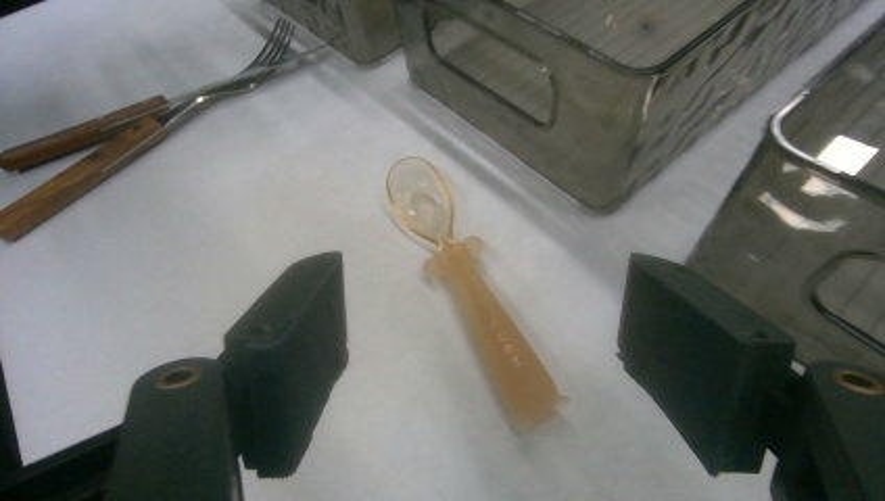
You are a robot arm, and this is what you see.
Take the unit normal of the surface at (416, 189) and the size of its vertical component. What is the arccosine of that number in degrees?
4
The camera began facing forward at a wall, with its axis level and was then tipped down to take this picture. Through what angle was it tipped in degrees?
57
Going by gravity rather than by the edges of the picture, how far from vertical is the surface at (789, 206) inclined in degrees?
1
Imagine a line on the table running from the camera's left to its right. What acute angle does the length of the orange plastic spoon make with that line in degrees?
69
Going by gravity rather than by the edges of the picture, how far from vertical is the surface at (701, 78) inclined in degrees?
0
